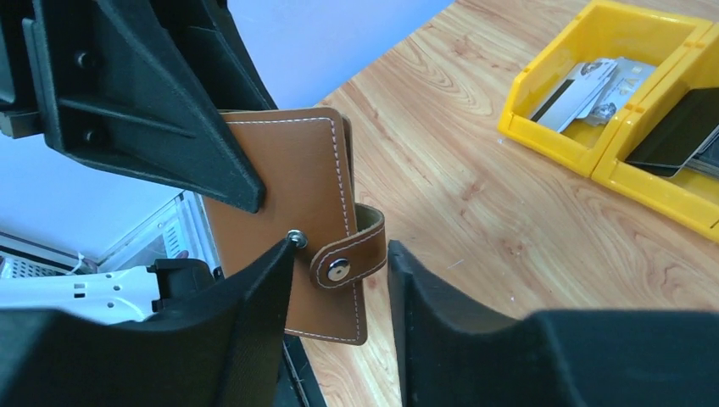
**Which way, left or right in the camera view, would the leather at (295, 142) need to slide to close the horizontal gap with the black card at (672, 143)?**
Right

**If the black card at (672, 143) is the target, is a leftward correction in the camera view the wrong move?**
Yes

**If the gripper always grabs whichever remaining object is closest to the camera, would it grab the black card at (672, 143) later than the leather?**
Yes

